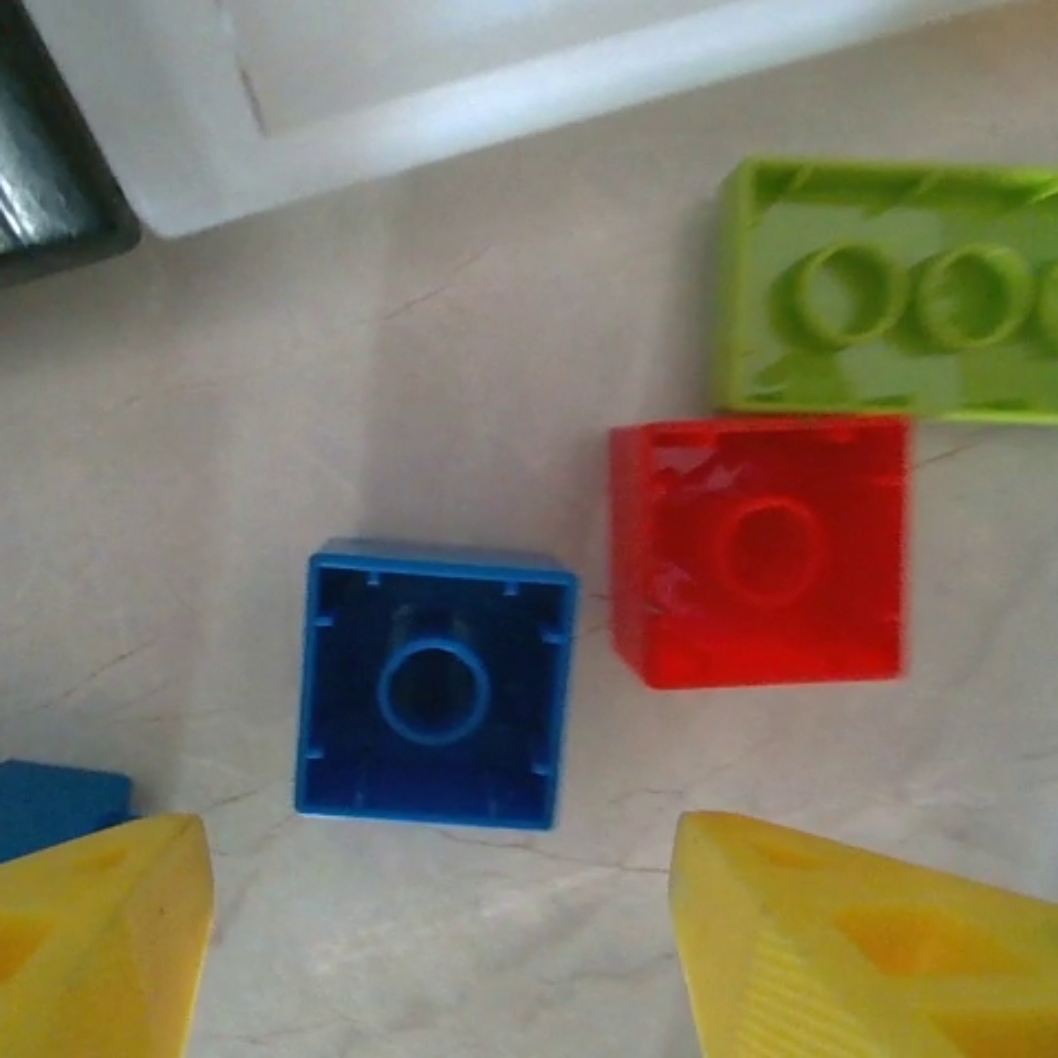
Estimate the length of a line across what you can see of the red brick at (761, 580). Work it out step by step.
Real span ≈ 3.2 cm
Edge pixels: (761, 417), (761, 684)
Apparent span = 684 − 417 = 267 px
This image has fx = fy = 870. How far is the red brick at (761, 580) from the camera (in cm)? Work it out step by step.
Distance from the camera = focal length × real span / apparent span = 870 × 3.2 / 267 = 10.4 cm
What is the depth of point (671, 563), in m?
0.103
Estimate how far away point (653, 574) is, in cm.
10.3
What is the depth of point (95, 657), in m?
0.125
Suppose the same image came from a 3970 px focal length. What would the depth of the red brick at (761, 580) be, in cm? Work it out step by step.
Distance from the camera = focal length × real span / apparent span = 3970 × 3.2 / 267 = 47.6 cm
